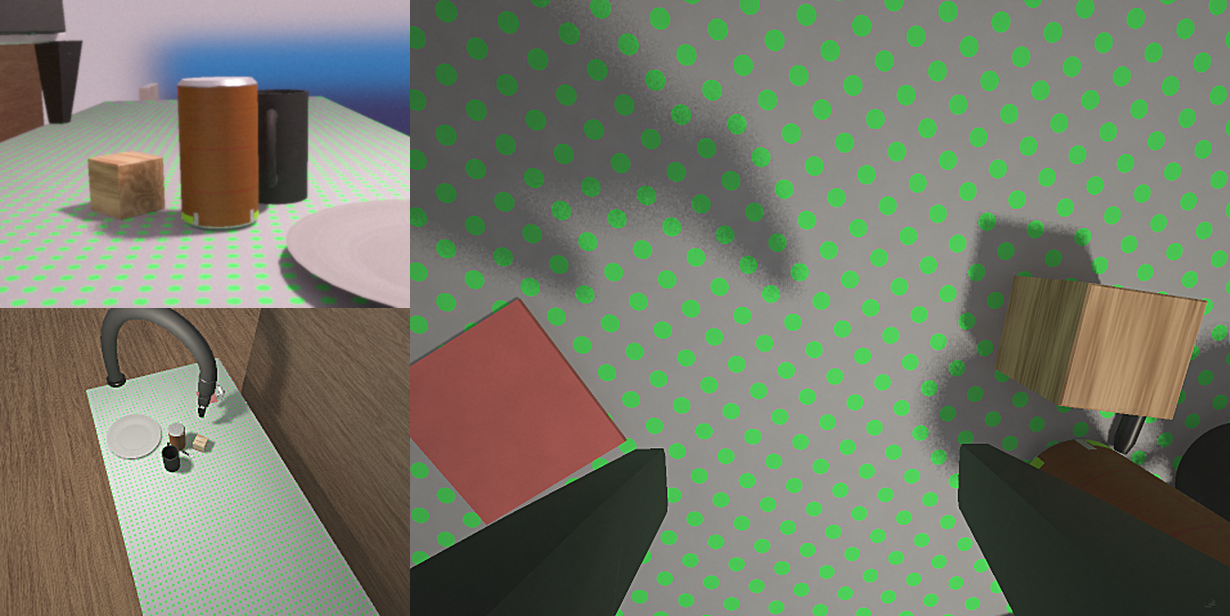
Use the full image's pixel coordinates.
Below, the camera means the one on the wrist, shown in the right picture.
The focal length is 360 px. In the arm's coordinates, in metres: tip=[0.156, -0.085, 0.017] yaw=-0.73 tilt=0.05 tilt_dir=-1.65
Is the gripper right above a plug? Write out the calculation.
Plug: pixel (1128, 433)
Spot straight below the gripper: (808, 369)
Gap right in the image: about 0.173 m
Gap up in the image: about -0.036 m
Image right, in the arm's axes = (cos(yaw), sin(yaw)) = (cos(-0.73), sin(-0.73)) = (0.745, -0.667)
Image up, in the arm's axes = (-sin(yaw), cos(yaw)) = (0.667, 0.745)
Move = gap right * image right + gap up * image up = 0.173 * (0.745, -0.667) + (-0.036) * (0.667, 0.745) = (0.105, -0.142) m
Target = tip + move = (0.156, -0.085) + (0.105, -0.142) = (0.261, -0.227) m
Distance to move = sqrt(0.105^2 + (-0.142)^2) = 0.177 m
Lined up (within 0.02 m)? 0.177 >= 0.02, so no
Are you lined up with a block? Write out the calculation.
Block: pixel (1099, 345)
Spot straight below the gripper: (808, 369)
Gap right in the image: about 0.114 m
Gap up in the image: about 0.024 m
Image right, in the arm's axes = (cos(yaw), sin(yaw)) = (cos(-0.73), sin(-0.73)) = (0.745, -0.667)
Image up, in the arm's axes = (-sin(yaw), cos(yaw)) = (0.667, 0.745)
Move = gap right * image right + gap up * image up = 0.114 * (0.745, -0.667) + 0.024 * (0.667, 0.745) = (0.101, -0.058) m
Target = tip + move = (0.156, -0.085) + (0.101, -0.058) = (0.257, -0.143) m
Distance to move = sqrt(0.101^2 + (-0.058)^2) = 0.116 m
Lined up (within 0.02 m)? 0.116 >= 0.02, so no
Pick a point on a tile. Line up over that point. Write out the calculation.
Tile: pixel (506, 413)
Spot straight below the gripper: (808, 369)
Gap right in the image: about -0.153 m
Gap up in the image: about -0.018 m
Image right, in the arm's axes = (cos(yaw), sin(yaw)) = (cos(-0.73), sin(-0.73)) = (0.745, -0.667)
Image up, in the arm's axes = (-sin(yaw), cos(yaw)) = (0.667, 0.745)
Move = gap right * image right + gap up * image up = -0.153 * (0.745, -0.667) + (-0.018) * (0.667, 0.745) = (-0.126, 0.089) m
Target = tip + move = (0.156, -0.085) + (-0.126, 0.089) = (0.030, 0.004) m
Distance to move = sqrt((-0.126)^2 + 0.089^2) = 0.154 m
Lined up to begin with (within 0.02 m)? 0.154 >= 0.02, so no
